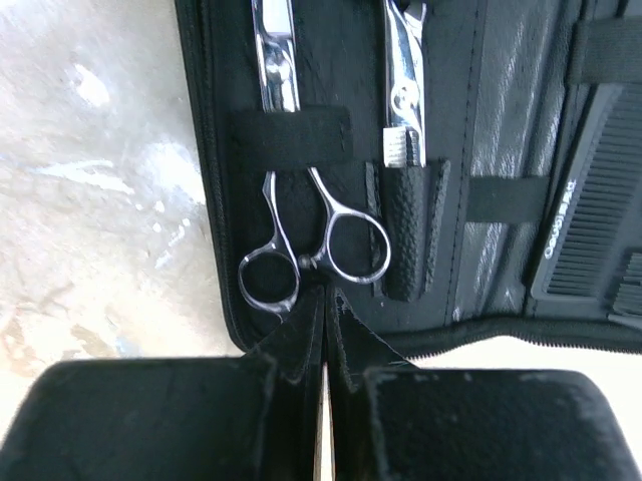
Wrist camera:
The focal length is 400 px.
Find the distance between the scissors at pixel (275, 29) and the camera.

11.5 centimeters

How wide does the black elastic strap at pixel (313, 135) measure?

1.7 centimeters

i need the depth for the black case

13.5 centimeters

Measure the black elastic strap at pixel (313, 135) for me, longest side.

3.8 centimeters

